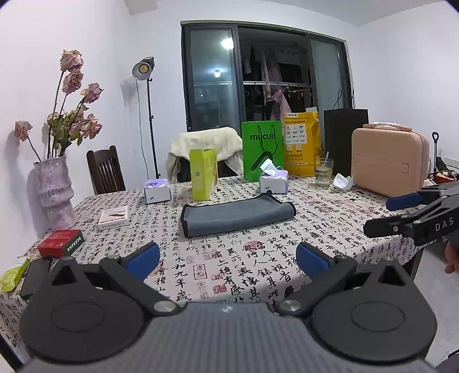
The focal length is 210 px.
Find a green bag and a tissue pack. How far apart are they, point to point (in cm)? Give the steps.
Green bag: pixel (262, 137), depth ≈ 91.6 cm
Tissue pack: pixel (157, 189), depth ≈ 75.4 cm
Difference in the image plane ≈ 46.9 cm
Depth difference = 91.6 - 75.4 = 16.2 cm
Straight-line distance = √(difference in the image plane² + depth difference²) = √(46.9² + 16.2²) = 49.6 cm
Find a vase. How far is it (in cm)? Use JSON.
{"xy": [53, 180], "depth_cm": 50.1}
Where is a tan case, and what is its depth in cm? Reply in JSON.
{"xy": [389, 159], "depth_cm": 55.7}
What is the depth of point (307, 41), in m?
2.252
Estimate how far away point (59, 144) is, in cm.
52.6
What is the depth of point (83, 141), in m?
0.929
